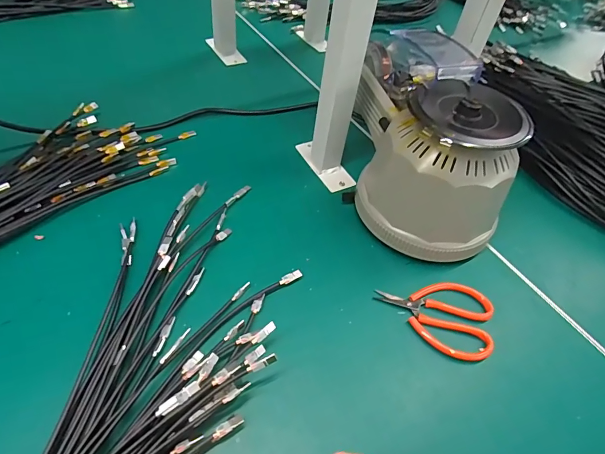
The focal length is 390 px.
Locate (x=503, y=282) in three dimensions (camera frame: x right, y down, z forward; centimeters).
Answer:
(22.0, 6.1, 42.5)

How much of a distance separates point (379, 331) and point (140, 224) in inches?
10.94

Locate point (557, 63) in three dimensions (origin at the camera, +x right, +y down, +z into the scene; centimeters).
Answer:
(55.7, -35.7, 85.1)

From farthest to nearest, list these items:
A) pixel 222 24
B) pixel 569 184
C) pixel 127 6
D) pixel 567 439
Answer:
pixel 127 6 > pixel 222 24 > pixel 569 184 > pixel 567 439

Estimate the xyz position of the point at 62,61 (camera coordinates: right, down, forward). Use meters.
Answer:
(-0.421, -0.290, 0.684)

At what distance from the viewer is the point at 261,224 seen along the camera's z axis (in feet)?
1.464

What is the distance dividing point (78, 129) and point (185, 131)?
0.440 ft

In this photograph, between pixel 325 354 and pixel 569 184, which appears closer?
pixel 325 354

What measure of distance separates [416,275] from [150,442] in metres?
0.290

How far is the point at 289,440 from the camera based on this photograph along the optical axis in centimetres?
30.7

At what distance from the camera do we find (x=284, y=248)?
42.8 cm

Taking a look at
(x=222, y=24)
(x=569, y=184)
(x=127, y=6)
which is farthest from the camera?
(x=127, y=6)

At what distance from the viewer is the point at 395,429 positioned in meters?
0.317

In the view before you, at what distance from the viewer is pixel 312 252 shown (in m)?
0.426

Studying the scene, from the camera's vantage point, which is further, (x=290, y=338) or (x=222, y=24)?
(x=222, y=24)

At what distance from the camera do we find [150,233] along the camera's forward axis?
16.73 inches

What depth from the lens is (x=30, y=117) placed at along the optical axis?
60.3 centimetres

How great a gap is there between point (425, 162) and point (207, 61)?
472 millimetres

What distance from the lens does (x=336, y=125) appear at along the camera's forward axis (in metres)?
0.455

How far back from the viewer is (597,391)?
1.158 feet

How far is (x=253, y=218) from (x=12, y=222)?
0.817 ft

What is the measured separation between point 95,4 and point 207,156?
50.8cm
